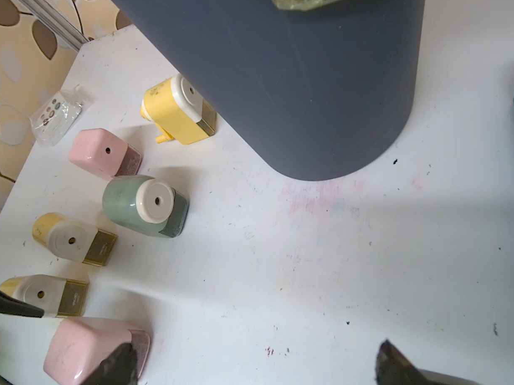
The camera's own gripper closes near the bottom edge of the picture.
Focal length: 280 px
Operator question: how far should I jog the arm left/right and up/down to center on the yellow sharpener at (175, 106)? In cm, please.
Left: 10.6 centimetres, up: 3.2 centimetres
How far away does the yellow sharpener at (175, 106) sit from the point where this was shot? In cm, please.
Approximately 35.8 centimetres
my fingertips and the pink pencil sharpener at (100, 153), less than 30 centimetres apart?
No
